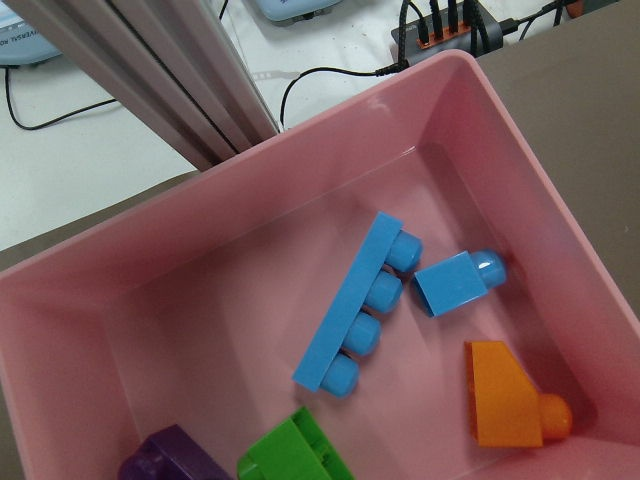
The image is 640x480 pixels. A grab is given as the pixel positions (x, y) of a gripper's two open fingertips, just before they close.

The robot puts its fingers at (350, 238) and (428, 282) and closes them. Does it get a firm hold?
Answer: No

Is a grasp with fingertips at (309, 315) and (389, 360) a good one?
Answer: Yes

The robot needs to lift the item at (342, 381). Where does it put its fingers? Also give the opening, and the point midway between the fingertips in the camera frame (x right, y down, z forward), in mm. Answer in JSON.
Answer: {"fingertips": [[327, 289], [401, 329]], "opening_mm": 60, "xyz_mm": [31, 51, 332]}

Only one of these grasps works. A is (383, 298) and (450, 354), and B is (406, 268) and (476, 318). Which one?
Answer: B

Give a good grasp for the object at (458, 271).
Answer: [[442, 248], [477, 317]]

